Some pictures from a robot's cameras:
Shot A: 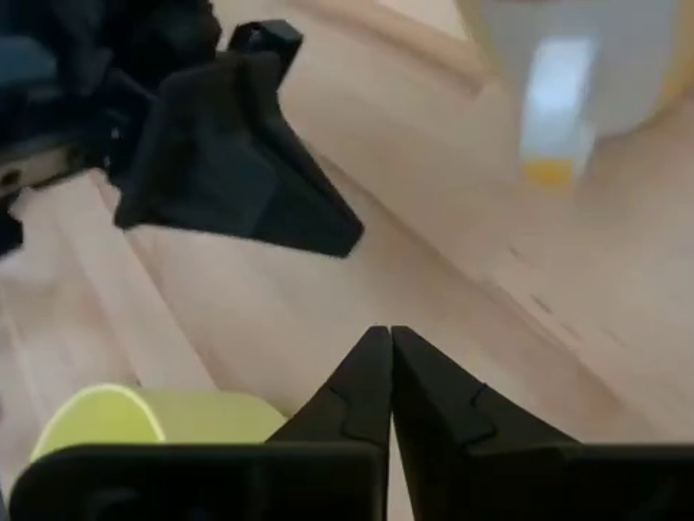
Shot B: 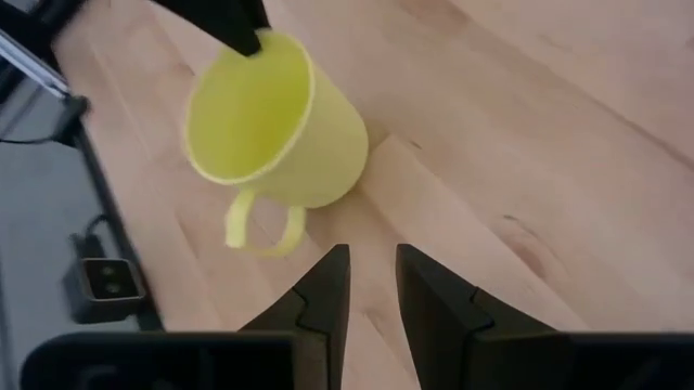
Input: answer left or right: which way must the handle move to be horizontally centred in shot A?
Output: left
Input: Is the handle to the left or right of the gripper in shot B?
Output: left
